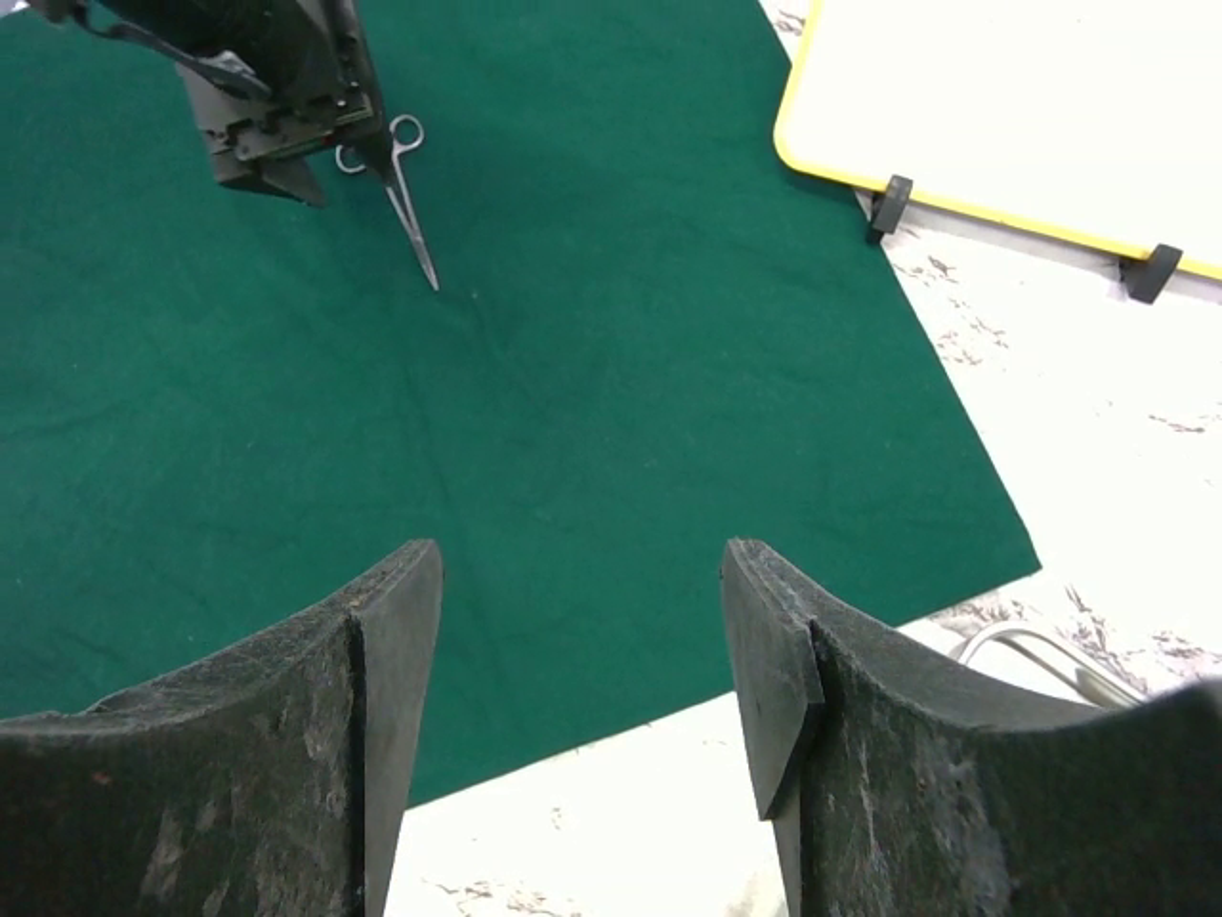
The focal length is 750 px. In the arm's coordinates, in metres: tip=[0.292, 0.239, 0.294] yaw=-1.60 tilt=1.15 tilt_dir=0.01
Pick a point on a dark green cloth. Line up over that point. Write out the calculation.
Dark green cloth: pixel (663, 362)
Going straight down, the gripper lands at: (640, 626)
Offset right in the picture ≈ 0.018 m
Offset up in the picture ≈ 0.152 m
Picture right, in the arm's axes = (cos(yaw), sin(yaw)) = (cos(-1.60), sin(-1.60)) = (-0.029, -1.000)
Picture up, in the arm's axes = (-sin(yaw), cos(yaw)) = (1.000, -0.029)
Move = offset right × picture right + offset up × picture up = 0.018 × (-0.029, -1.000) + 0.152 × (1.000, -0.029) = (0.151, -0.022) m
New position = tip + move = (0.292, 0.239) + (0.151, -0.022) = (0.443, 0.217) m
Distance to move = √(0.151² + (-0.022)²) = 0.153 m
Lined up to begin with (within 0.02 m)? 0.153 ≥ 0.02, so no
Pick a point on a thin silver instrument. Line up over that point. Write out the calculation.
Thin silver instrument: pixel (401, 199)
Going straight down, the gripper lands at: (640, 626)
Offset right in the picture ≈ -0.146 m
Offset up in the picture ≈ 0.269 m
Picture right, in the arm's axes = (cos(yaw), sin(yaw)) = (cos(-1.60), sin(-1.60)) = (-0.029, -1.000)
Picture up, in the arm's axes = (-sin(yaw), cos(yaw)) = (1.000, -0.029)
Move = offset right × picture right + offset up × picture up = -0.146 × (-0.029, -1.000) + 0.269 × (1.000, -0.029) = (0.273, 0.138) m
New position = tip + move = (0.292, 0.239) + (0.273, 0.138) = (0.565, 0.377) m
Distance to move = √(0.273² + 0.138²) = 0.306 m
Lined up to begin with (within 0.02 m)? 0.306 ≥ 0.02, so no
